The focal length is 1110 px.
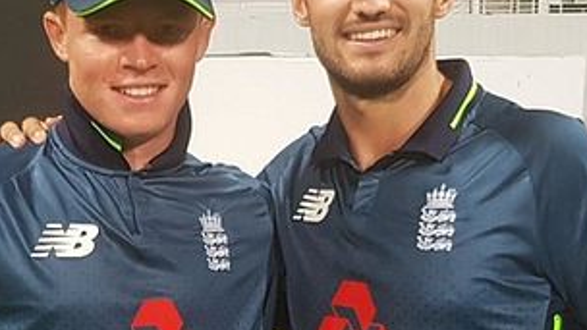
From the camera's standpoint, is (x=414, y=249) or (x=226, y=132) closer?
(x=414, y=249)

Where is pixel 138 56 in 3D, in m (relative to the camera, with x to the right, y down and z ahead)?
(-0.29, -0.20, 2.07)

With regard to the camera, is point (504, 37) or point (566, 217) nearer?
point (566, 217)

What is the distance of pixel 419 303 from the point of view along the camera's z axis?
1.96m

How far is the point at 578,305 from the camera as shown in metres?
1.94

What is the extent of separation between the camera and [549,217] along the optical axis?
1.94 meters

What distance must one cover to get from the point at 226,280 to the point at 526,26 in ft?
64.1

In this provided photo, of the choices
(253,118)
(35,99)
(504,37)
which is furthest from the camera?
(504,37)

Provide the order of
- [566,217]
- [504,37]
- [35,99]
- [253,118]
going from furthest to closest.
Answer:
[504,37], [253,118], [35,99], [566,217]

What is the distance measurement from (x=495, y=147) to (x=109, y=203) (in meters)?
0.72

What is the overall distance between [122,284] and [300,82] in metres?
12.1

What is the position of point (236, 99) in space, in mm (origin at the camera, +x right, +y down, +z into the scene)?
(-719, -829, 14094)

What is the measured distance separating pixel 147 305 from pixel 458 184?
600 millimetres

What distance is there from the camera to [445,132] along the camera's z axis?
2048mm

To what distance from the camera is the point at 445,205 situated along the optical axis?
1.99 m

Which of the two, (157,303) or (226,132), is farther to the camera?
(226,132)

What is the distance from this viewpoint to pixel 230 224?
2.13 meters

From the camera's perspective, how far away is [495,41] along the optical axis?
68.6ft

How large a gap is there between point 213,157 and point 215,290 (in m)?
12.5

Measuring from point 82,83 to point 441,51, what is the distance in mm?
18926

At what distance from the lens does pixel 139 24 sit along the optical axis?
2.07 meters

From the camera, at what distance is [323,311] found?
80.9 inches

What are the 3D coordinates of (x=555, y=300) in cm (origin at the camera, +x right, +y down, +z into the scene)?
(47, 24, 197)
